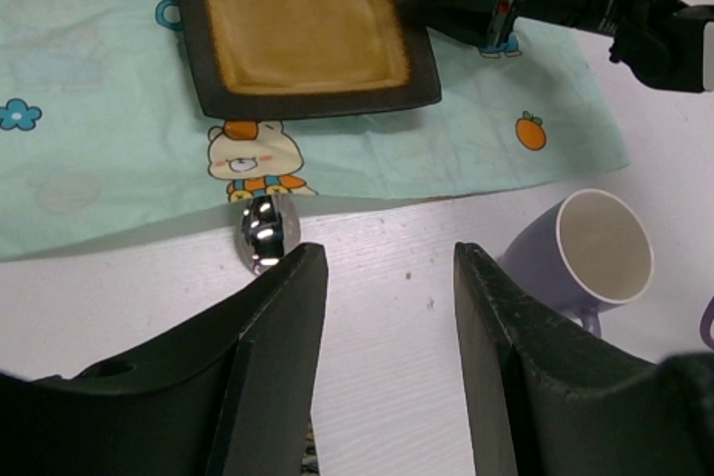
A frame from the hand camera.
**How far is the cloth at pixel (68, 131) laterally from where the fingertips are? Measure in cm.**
22.1 left

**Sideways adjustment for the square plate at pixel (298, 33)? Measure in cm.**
8.5 left

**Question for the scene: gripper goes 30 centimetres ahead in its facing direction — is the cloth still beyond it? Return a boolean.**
False

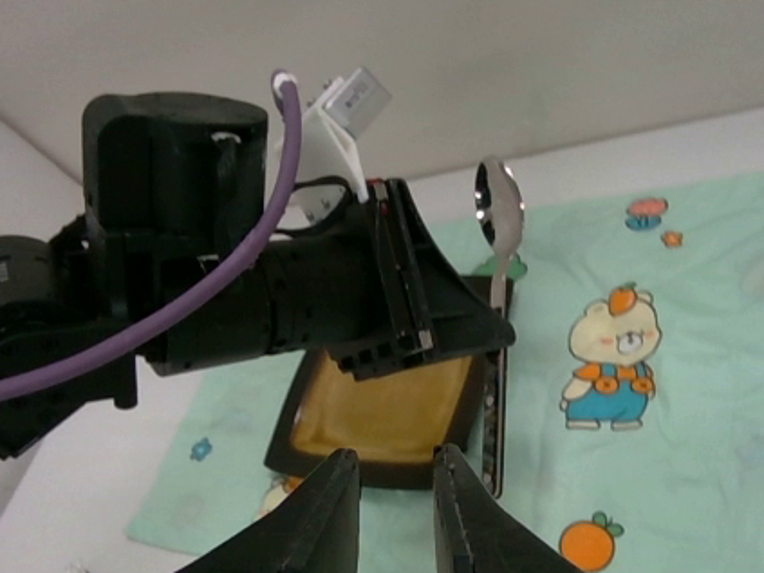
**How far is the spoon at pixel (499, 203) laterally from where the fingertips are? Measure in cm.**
5.5 right

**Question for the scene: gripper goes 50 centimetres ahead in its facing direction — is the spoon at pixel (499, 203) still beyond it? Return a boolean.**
False

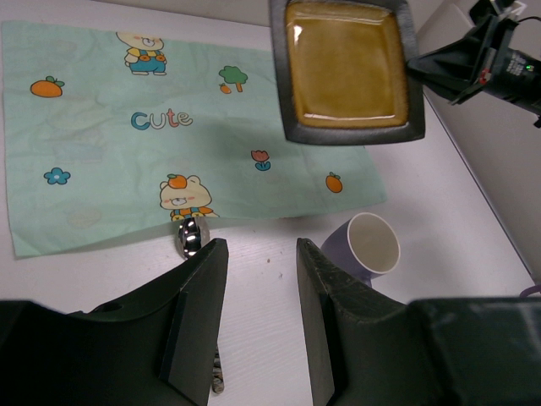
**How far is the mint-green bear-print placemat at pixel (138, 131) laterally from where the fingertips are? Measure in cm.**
18.4 left

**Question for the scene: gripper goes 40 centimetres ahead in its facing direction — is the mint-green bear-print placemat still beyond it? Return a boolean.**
False

